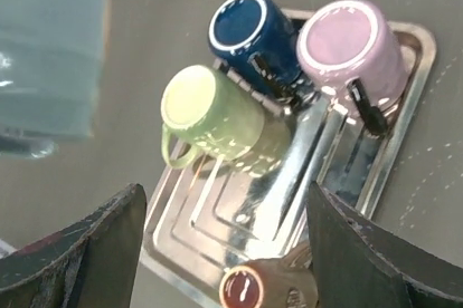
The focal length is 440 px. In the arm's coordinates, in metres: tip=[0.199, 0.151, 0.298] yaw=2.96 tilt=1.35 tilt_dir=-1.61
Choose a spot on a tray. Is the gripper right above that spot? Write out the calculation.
Tray: pixel (216, 219)
Going straight down, the gripper lands at: (405, 281)
Gap right in the picture ≈ -0.194 m
Gap up in the picture ≈ 0.079 m
Picture right, in the arm's axes = (cos(yaw), sin(yaw)) = (cos(2.96), sin(2.96)) = (-0.984, 0.181)
Picture up, in the arm's axes = (-sin(yaw), cos(yaw)) = (-0.181, -0.984)
Move = gap right · picture right + gap up · picture up = -0.194 · (-0.984, 0.181) + 0.079 · (-0.181, -0.984) = (0.177, -0.113) m
New position = tip + move = (0.199, 0.151) + (0.177, -0.113) = (0.376, 0.038) m
Distance to move = √(0.177² + (-0.113)²) = 0.210 m
Lined up (within 0.02 m)? 0.210 ≥ 0.02, so no
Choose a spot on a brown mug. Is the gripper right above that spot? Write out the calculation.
Brown mug: pixel (267, 292)
Going straight down, the gripper lands at: (405, 281)
Gap right in the picture ≈ -0.091 m
Gap up in the picture ≈ -0.012 m
Picture right, in the arm's axes = (cos(yaw), sin(yaw)) = (cos(2.96), sin(2.96)) = (-0.984, 0.181)
Picture up, in the arm's axes = (-sin(yaw), cos(yaw)) = (-0.181, -0.984)
Move = gap right · picture right + gap up · picture up = -0.091 · (-0.984, 0.181) + (-0.012) · (-0.181, -0.984) = (0.092, -0.005) m
New position = tip + move = (0.199, 0.151) + (0.092, -0.005) = (0.291, 0.146) m
Distance to move = √(0.092² + (-0.005)²) = 0.092 m
Lined up (within 0.02 m)? 0.092 ≥ 0.02, so no
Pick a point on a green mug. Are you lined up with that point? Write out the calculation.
Green mug: pixel (208, 113)
Going straight down, the gripper lands at: (405, 281)
Gap right in the picture ≈ -0.146 m
Gap up in the picture ≈ 0.160 m
Picture right, in the arm's axes = (cos(yaw), sin(yaw)) = (cos(2.96), sin(2.96)) = (-0.984, 0.181)
Picture up, in the arm's axes = (-sin(yaw), cos(yaw)) = (-0.181, -0.984)
Move = gap right · picture right + gap up · picture up = -0.146 · (-0.984, 0.181) + 0.160 · (-0.181, -0.984) = (0.115, -0.184) m
New position = tip + move = (0.199, 0.151) + (0.115, -0.184) = (0.314, -0.033) m
Distance to move = √(0.115² + (-0.184)²) = 0.217 m
Lined up (within 0.02 m)? 0.217 ≥ 0.02, so no
